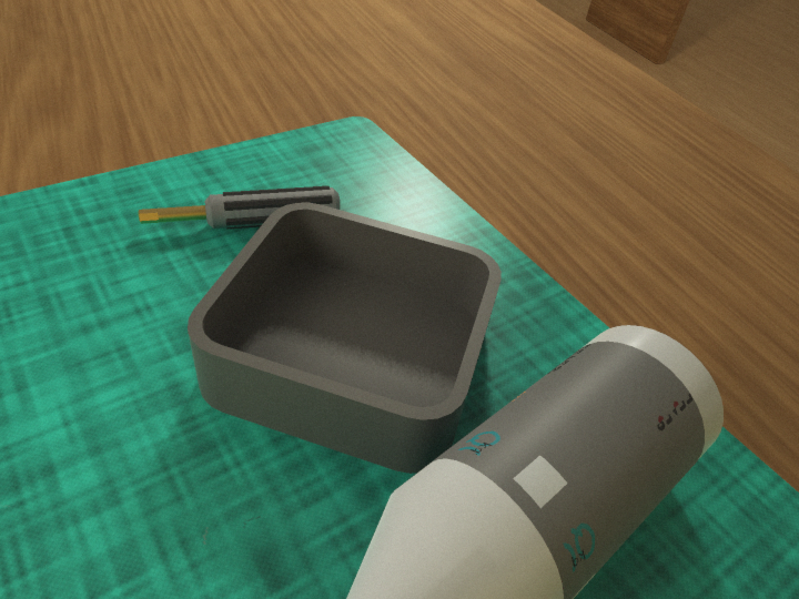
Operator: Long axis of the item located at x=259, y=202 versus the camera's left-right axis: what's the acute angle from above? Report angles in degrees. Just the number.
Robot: 15
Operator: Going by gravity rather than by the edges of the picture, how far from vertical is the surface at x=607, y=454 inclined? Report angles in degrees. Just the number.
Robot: 68
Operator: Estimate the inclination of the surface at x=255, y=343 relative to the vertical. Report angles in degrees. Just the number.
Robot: 90
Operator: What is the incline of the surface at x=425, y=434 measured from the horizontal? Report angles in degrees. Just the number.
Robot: 90
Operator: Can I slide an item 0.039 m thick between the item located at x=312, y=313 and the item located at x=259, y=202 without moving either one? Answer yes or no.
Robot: no
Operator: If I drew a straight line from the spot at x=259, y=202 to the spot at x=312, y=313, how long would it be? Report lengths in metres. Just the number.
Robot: 0.078
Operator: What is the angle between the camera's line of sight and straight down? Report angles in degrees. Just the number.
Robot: 46
